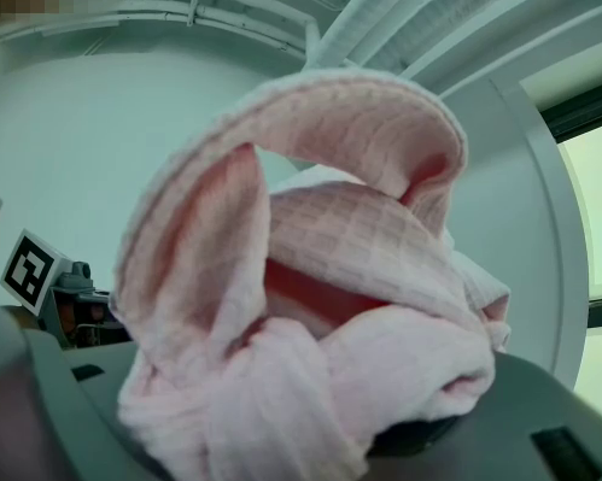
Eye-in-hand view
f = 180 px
Not the pixel distance, the real one: how far is point column 453, row 104 from point column 194, row 118?
[A] 39.7 centimeters [B] 72.6 centimeters [C] 133.0 centimeters [D] 243.6 centimeters
Answer:
[C] 133.0 centimeters
What distance is point column 194, row 118 from the camera at?
[A] 58.2 centimeters [B] 83.3 centimeters [C] 119.0 centimeters [D] 170.2 centimeters
Answer:
[B] 83.3 centimeters
Determine whether point column 333, row 64 is positioned farther from the camera than point column 279, row 165.
[A] No [B] Yes
Answer:
[A] No
How far does point column 268, row 160 lie from the point of view of this shot?
[A] 223.8 centimeters [B] 150.8 centimeters [C] 331.9 centimeters [D] 101.7 centimeters
Answer:
[D] 101.7 centimeters
How far is point column 453, row 104 from where the picture was taken?
[A] 54.3 centimeters [B] 110.3 centimeters
Answer:
[A] 54.3 centimeters
